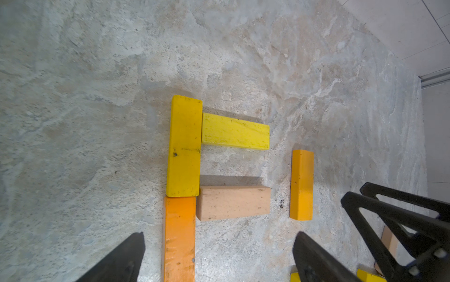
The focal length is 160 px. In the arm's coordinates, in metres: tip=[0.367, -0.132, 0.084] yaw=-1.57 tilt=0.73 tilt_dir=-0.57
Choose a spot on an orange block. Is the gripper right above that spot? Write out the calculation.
Orange block: pixel (178, 228)
Going straight down, the gripper lands at: (190, 213)
Gap right in the picture ≈ -0.011 m
Gap up in the picture ≈ -0.012 m
Picture right, in the arm's axes = (cos(yaw), sin(yaw)) = (cos(-1.57), sin(-1.57)) = (0.001, -1.000)
Picture up, in the arm's axes = (-sin(yaw), cos(yaw)) = (1.000, 0.001)
Move = gap right * picture right + gap up * picture up = -0.011 * (0.001, -1.000) + (-0.012) * (1.000, 0.001) = (-0.012, 0.011) m
Target = tip + move = (0.367, -0.132) + (-0.012, 0.011) = (0.355, -0.121) m
Distance to move = sqrt((-0.012)^2 + 0.011^2) = 0.016 m
Lined up (within 0.02 m)? 0.016 < 0.02, so yes
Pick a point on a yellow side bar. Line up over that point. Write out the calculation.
Yellow side bar: pixel (224, 131)
Going straight down, the gripper lands at: (190, 213)
Gap right in the picture ≈ 0.032 m
Gap up in the picture ≈ 0.075 m
Picture right, in the arm's axes = (cos(yaw), sin(yaw)) = (cos(-1.57), sin(-1.57)) = (0.001, -1.000)
Picture up, in the arm's axes = (-sin(yaw), cos(yaw)) = (1.000, 0.001)
Move = gap right * picture right + gap up * picture up = 0.032 * (0.001, -1.000) + 0.075 * (1.000, 0.001) = (0.075, -0.032) m
Target = tip + move = (0.367, -0.132) + (0.075, -0.032) = (0.442, -0.164) m
Distance to move = sqrt(0.075^2 + (-0.032)^2) = 0.082 m
Lined up already (within 0.02 m)? 0.082 >= 0.02, so no
